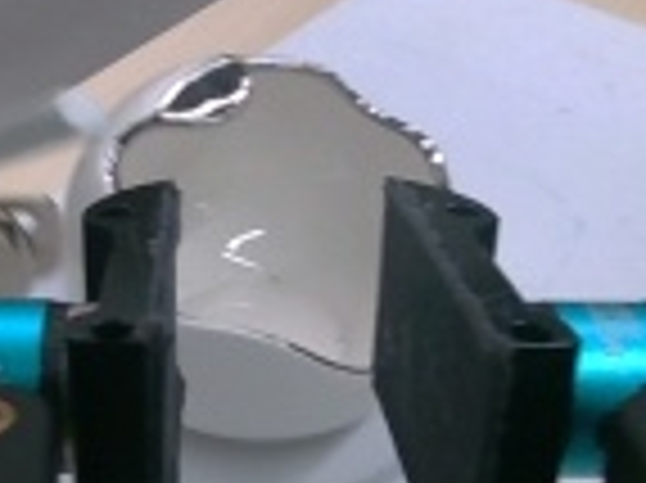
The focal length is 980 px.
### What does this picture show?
A close-up of a rounded, pale object with a shiny silvery edge, seen between two black gripper jaws.

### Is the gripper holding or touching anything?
Can't tell for sure; a pale rounded object is between the jaws

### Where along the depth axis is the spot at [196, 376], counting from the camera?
roughly 11.5 inches

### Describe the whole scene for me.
Two black gripper jaws with bright blue parts behind them reach in from the left and right. Between and beyond them is a rounded, pale grey-white object with a shiny, uneven silvery rim. Behind it are a flat whitish sheet-like surface, some light wood tone and a grey area in the top left.

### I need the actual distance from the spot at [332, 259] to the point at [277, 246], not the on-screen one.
roughly 0.8 inches

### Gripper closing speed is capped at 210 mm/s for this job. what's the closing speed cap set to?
210 mm/s

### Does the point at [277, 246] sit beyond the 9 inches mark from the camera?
yep

